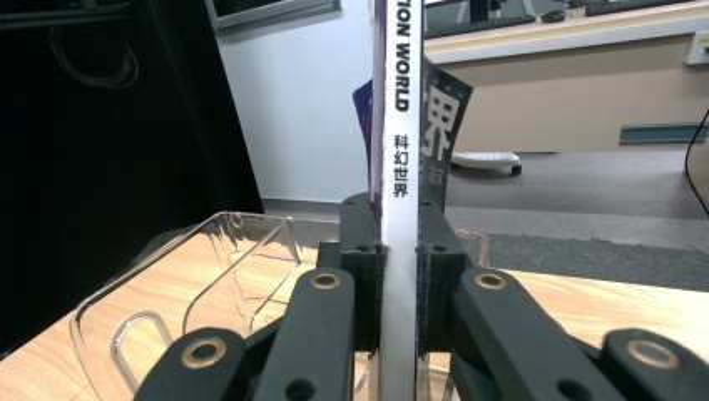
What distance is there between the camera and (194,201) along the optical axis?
167.2 cm

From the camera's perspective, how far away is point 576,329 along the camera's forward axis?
0.316 meters

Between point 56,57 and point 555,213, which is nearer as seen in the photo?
point 56,57

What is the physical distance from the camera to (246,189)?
172.5cm

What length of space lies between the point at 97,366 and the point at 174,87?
1.368 metres

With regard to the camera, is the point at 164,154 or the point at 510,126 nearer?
the point at 510,126

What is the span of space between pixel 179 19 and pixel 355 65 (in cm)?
68.7

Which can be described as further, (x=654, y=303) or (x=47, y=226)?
(x=47, y=226)

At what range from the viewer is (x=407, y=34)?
7.9 centimetres

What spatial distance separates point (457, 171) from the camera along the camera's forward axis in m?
1.979

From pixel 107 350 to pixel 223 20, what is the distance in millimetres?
1602

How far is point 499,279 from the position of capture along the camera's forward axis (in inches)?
2.85

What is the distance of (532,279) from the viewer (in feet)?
1.240

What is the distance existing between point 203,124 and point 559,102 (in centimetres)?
134.3

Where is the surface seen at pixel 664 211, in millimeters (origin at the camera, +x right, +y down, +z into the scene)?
(1184, 43, 1373)

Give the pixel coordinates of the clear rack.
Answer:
[209,276]

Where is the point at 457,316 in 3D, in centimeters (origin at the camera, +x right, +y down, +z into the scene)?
(2.1, 2.4, 7.4)

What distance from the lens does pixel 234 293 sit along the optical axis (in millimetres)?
264
